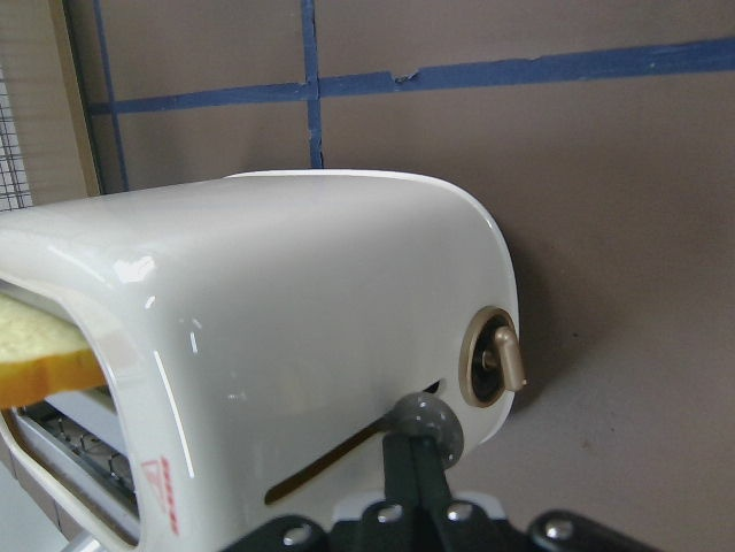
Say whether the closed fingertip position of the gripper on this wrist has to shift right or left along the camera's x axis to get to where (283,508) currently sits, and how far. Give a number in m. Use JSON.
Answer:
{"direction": "left", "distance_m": 0.036}

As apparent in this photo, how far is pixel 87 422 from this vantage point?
0.601ft

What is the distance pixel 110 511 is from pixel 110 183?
0.363 meters

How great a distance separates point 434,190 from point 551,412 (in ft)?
0.380

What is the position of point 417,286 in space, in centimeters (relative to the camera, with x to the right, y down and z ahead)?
(1.5, 0.5, 18.5)

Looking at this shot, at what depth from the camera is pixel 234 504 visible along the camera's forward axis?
136mm

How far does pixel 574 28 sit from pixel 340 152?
0.440 feet

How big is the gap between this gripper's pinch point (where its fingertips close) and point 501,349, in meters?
0.066

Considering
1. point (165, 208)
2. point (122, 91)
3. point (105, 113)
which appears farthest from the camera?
point (105, 113)

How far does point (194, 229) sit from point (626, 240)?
15.9 centimetres

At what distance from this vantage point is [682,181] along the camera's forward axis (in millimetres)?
188

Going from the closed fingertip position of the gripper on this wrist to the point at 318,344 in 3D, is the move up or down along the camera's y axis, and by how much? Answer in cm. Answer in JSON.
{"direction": "up", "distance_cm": 4.0}

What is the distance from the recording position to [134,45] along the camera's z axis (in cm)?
39.7

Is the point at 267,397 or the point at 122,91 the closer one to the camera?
the point at 267,397

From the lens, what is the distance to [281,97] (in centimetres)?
30.9

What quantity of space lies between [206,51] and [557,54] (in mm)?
235

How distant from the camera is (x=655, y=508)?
0.738 ft

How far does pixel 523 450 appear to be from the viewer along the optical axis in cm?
26.2

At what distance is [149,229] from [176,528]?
8.5 cm

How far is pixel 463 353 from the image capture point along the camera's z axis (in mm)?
198

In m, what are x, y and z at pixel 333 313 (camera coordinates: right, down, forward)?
(-0.012, 0.012, 0.157)

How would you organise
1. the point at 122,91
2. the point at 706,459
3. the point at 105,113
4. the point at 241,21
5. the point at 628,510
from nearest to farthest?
the point at 706,459
the point at 628,510
the point at 241,21
the point at 122,91
the point at 105,113

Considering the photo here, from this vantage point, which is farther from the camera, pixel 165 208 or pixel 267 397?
pixel 165 208

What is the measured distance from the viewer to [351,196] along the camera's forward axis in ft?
0.654

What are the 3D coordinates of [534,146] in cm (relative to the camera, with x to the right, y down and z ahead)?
(6.6, -5.2, 22.0)

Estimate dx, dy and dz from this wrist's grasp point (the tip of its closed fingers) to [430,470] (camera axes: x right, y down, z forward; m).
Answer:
(0.003, -0.010, -0.027)

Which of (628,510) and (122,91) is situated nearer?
(628,510)
